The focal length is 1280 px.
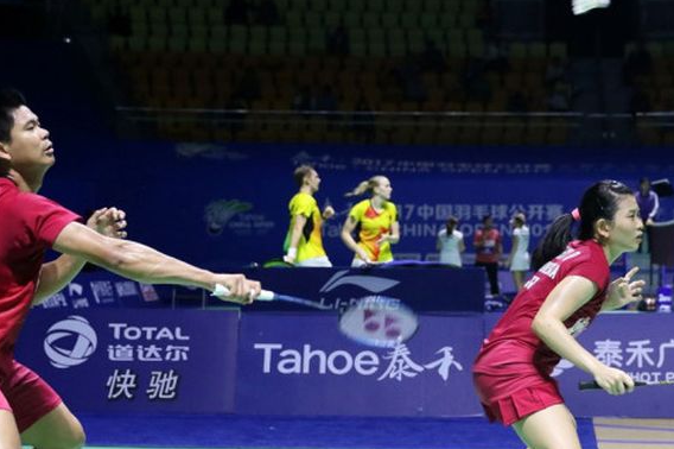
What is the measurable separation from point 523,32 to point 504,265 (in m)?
6.33

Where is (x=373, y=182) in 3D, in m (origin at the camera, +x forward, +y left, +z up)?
(11.87, -0.34, 0.39)

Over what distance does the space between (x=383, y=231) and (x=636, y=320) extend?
306 cm

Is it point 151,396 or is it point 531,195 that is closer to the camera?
point 151,396

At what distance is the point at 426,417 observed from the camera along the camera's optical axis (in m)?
9.58

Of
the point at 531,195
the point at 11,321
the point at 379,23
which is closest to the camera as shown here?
the point at 11,321

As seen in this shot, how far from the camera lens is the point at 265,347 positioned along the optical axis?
9.74m

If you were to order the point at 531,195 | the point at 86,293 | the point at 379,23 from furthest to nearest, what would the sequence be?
the point at 379,23 > the point at 531,195 > the point at 86,293

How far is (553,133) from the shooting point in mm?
17969

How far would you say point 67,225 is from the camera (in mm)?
3659

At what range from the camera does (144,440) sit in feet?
28.7

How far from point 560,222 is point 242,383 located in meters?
5.18

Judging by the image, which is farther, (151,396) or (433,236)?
(433,236)

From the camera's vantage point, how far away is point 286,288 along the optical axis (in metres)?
11.4

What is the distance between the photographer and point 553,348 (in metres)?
4.24

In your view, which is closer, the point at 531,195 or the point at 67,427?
the point at 67,427

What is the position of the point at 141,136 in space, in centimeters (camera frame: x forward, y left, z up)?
(1754, 267, 121)

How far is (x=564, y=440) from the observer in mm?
4250

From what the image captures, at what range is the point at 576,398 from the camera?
31.8ft

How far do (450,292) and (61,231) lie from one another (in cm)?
789

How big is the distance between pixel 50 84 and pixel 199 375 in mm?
8350

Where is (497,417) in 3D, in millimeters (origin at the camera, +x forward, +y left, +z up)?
(4515, -568, -681)

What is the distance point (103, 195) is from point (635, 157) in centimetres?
704
